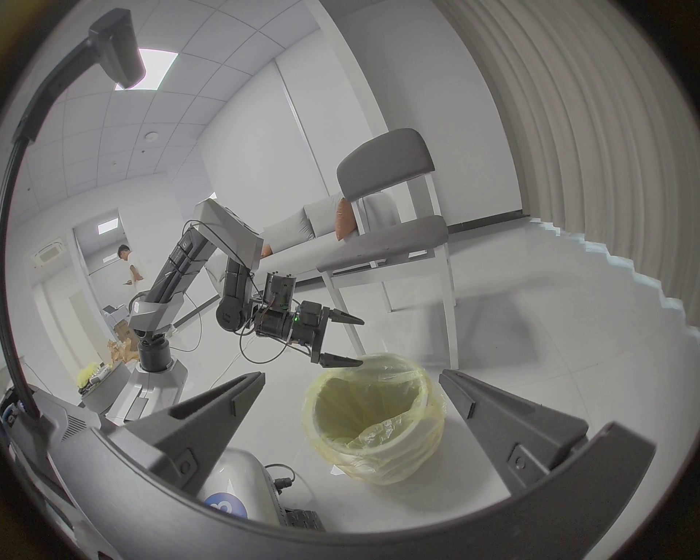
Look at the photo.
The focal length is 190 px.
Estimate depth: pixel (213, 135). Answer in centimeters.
around 225.0 cm
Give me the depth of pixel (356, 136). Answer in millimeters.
around 1729 mm
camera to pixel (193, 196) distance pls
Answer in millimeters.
around 4233 mm
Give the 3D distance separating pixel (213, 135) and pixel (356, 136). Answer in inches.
around 101.0 in
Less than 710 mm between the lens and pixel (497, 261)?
no
